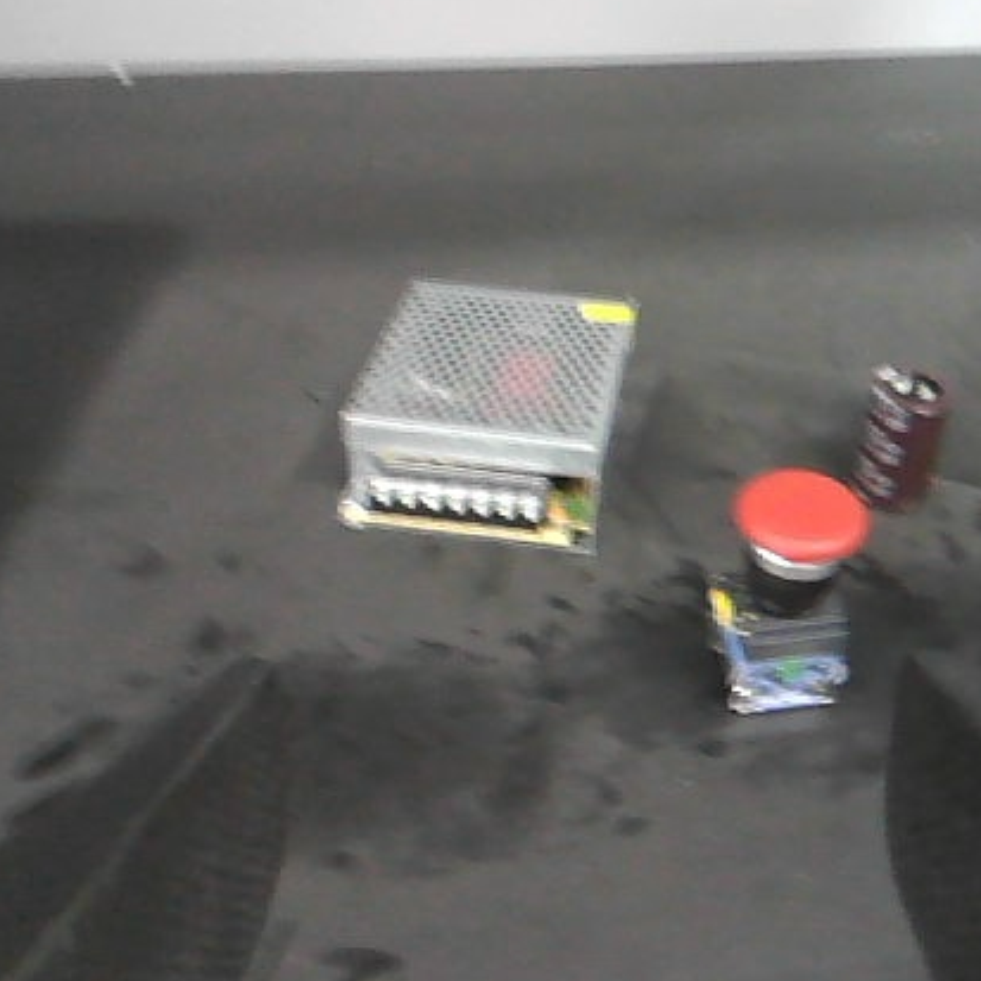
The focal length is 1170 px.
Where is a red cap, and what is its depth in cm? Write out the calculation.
Pixel: (799, 516)
Opposite edges: (741, 487), (862, 543)
Size in the image = √((862 - 741)² + (543 - 487)²) = 133 px
Real size ≈ 4.0 cm
Depth = focal length · real size / size in the image = 1170 · 4.0 / 133 = 35.2 cm
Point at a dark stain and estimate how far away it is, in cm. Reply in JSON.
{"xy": [96, 730], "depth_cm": 37.4}
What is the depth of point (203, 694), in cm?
10.5
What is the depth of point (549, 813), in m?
0.35
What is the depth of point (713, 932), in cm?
32.3
